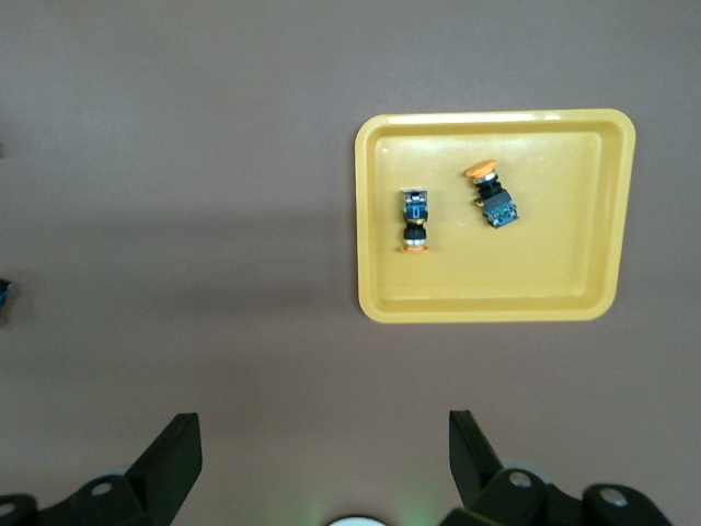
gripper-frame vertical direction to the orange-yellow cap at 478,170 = up
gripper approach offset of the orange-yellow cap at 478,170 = 359 millimeters
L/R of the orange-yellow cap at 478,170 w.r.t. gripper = right
